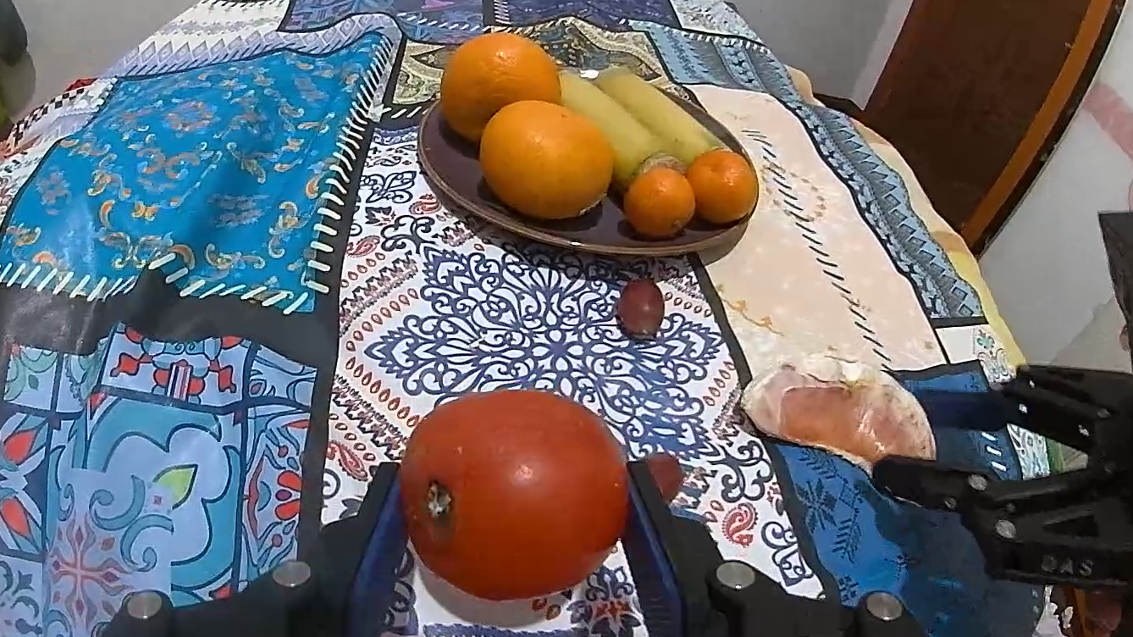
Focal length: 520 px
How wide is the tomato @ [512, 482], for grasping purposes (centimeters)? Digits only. 4.7
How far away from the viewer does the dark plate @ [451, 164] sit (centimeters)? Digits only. 26.4
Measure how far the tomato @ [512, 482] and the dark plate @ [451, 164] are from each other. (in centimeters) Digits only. 21.0
